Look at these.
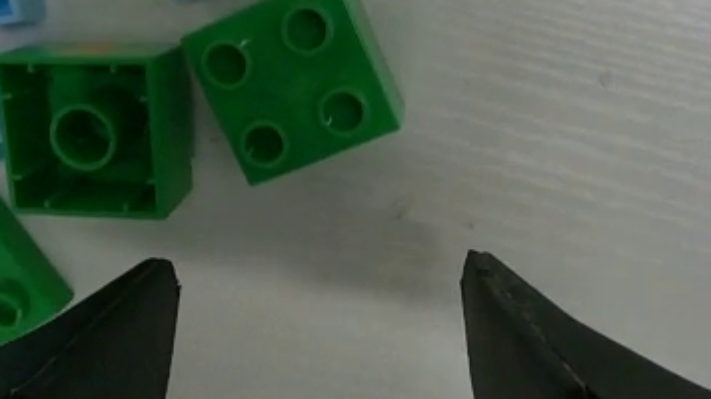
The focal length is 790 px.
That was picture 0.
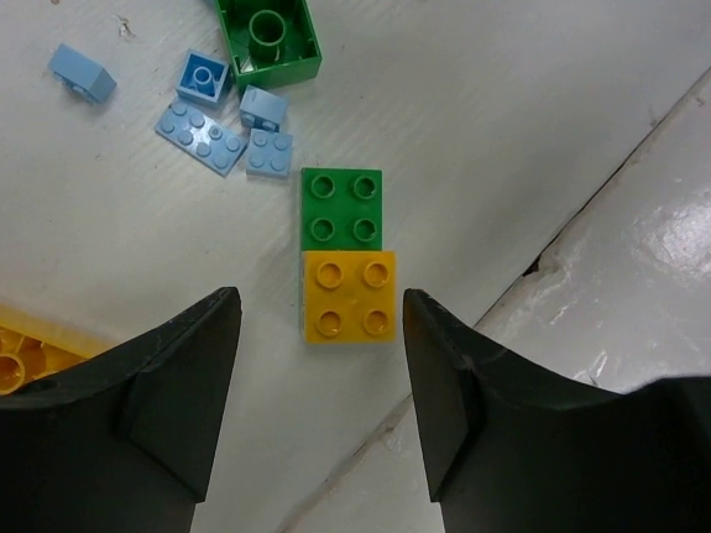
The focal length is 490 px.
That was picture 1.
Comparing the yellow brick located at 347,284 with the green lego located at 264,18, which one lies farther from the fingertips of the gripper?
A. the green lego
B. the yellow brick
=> A
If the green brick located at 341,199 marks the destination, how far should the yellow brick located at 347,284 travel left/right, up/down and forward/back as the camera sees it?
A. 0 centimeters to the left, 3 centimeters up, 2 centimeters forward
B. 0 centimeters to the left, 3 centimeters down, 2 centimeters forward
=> A
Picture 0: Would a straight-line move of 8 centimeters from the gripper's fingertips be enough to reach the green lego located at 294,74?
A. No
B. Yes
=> B
